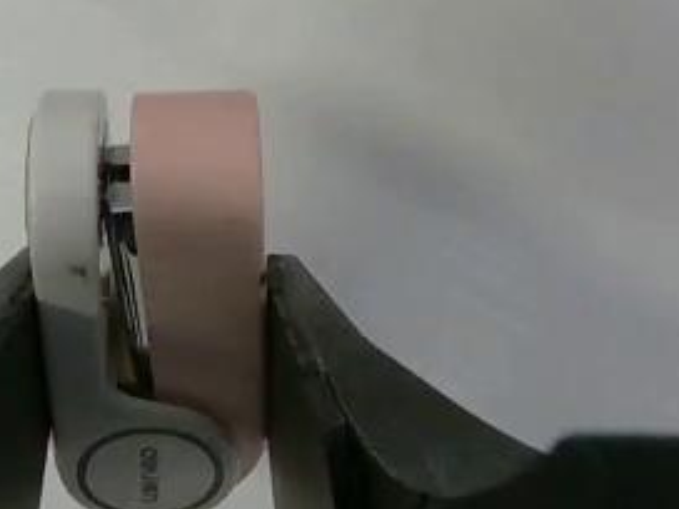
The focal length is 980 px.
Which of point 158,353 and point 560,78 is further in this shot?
point 560,78

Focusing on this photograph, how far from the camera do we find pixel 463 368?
23.9 cm

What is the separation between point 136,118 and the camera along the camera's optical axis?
0.115 metres

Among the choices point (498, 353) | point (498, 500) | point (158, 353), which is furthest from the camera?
point (498, 353)

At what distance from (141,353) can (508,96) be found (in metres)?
0.117

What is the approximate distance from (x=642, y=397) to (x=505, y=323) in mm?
37

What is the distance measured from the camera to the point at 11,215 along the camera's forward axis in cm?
22.5

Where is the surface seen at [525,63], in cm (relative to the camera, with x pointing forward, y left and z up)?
(21.3, -3.9, 4.1)

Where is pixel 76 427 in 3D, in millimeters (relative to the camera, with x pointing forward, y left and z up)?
(128, 35, -23)

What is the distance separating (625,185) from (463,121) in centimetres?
3.8

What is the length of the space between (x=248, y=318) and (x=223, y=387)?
0.039ft

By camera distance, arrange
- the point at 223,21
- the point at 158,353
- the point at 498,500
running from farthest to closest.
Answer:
the point at 223,21 → the point at 158,353 → the point at 498,500

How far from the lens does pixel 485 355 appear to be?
238 millimetres

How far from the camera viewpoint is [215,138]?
11.5 cm

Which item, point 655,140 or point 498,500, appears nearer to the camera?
point 498,500

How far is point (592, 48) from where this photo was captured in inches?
8.33

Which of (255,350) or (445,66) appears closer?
(255,350)

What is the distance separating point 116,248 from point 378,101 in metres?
0.107

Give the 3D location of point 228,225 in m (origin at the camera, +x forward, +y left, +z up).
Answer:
(0.116, 0.013, 0.003)

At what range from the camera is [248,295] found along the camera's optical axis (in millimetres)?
121

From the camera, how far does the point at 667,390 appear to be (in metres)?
0.241

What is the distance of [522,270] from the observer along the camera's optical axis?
230mm

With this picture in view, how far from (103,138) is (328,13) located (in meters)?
0.100
